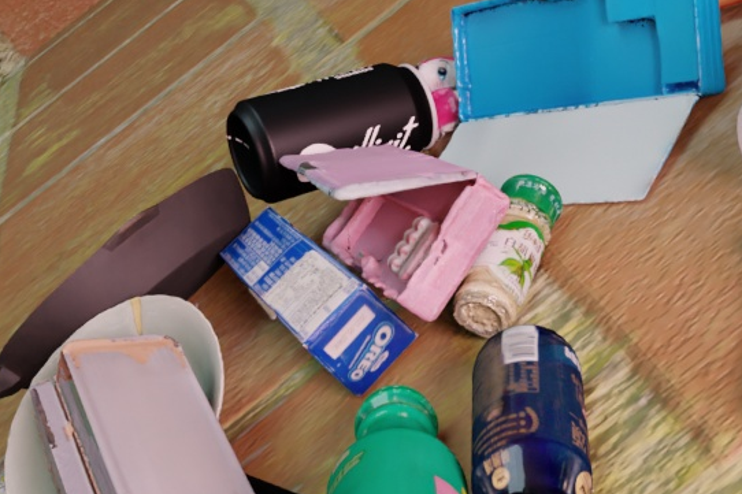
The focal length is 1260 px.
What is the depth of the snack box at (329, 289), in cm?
85.9
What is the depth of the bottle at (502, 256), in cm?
75.8
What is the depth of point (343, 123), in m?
0.921
